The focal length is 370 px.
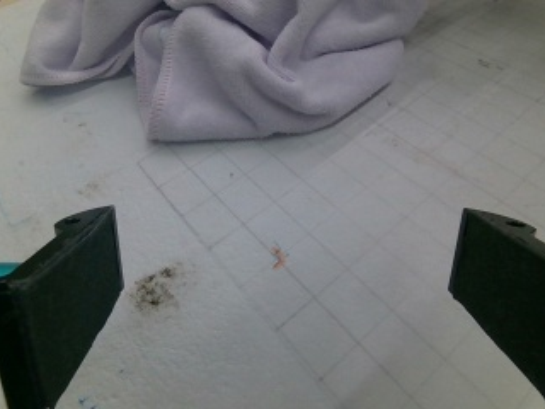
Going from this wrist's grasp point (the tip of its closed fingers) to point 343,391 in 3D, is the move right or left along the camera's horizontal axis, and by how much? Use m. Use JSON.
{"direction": "right", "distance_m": 0.023}

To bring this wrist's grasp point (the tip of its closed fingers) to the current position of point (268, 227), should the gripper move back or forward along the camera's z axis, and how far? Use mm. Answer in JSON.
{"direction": "forward", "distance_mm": 60}

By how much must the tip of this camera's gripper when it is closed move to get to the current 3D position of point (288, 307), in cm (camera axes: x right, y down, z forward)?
(0.4, 3.5, 3.8)

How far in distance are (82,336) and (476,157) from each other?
19.6 centimetres

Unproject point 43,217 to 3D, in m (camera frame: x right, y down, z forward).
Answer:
(-0.117, 0.007, 0.181)

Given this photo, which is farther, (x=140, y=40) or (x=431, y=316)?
(x=140, y=40)

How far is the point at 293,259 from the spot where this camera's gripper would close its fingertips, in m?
0.054

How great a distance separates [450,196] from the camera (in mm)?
183

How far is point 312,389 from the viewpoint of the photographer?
13.3 cm

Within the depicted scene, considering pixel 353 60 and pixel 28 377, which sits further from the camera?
pixel 353 60

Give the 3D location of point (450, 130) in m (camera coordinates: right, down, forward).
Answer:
(0.097, -0.041, 0.209)

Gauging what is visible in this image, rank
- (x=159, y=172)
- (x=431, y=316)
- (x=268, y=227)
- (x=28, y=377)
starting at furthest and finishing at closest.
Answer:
(x=159, y=172), (x=268, y=227), (x=431, y=316), (x=28, y=377)

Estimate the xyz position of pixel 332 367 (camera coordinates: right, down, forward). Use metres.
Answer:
(0.022, 0.060, 0.138)

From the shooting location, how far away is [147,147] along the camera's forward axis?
0.208 metres

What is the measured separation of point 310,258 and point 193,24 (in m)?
0.133

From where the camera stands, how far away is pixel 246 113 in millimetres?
202

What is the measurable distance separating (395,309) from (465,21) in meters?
0.230

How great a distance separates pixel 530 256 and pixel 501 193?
0.400 ft

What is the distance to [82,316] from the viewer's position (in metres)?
0.076

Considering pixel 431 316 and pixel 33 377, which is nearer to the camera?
pixel 33 377

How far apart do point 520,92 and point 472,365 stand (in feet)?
0.553

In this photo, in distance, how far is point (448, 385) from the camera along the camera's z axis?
5.27 inches

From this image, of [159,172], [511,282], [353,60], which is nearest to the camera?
[511,282]

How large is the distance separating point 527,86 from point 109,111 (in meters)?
0.255

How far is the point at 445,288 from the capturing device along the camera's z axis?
0.509 feet

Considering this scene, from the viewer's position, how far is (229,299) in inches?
6.06

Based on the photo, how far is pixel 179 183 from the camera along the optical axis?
191 mm
